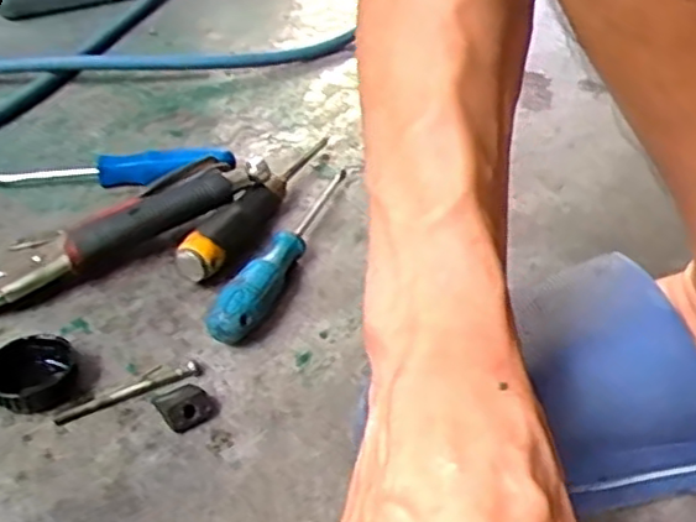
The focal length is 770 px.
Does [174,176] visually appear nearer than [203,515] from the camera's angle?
No

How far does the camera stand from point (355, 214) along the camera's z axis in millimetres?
562

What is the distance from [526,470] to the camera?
244 mm

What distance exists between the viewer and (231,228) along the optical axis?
19.64 inches

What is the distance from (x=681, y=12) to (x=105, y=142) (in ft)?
1.769

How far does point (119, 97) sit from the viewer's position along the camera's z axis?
0.720 meters

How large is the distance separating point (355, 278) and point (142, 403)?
6.02 inches

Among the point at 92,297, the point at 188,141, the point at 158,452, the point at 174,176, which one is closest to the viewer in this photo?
the point at 158,452

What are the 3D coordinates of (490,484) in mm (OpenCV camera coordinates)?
(44, 70, 239)

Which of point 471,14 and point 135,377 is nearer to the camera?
point 471,14

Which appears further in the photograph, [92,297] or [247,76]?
[247,76]

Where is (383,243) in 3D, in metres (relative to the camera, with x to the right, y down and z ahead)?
(0.014, -0.007, 0.291)

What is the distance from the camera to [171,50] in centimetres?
79.3

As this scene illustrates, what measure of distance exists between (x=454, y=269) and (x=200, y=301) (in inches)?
10.02

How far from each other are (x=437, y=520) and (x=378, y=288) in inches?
3.44

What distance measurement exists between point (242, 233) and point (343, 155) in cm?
15.8

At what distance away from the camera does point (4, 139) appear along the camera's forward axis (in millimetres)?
636

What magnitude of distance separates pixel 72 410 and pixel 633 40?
33.0cm

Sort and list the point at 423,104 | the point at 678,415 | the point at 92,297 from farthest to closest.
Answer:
the point at 92,297
the point at 678,415
the point at 423,104

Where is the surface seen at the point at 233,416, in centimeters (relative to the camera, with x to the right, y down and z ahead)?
(-6.0, 8.2, 41.0)

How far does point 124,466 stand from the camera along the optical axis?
38.5 cm

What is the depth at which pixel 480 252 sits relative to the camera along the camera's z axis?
0.271 meters

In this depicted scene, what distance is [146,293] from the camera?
1.607 ft
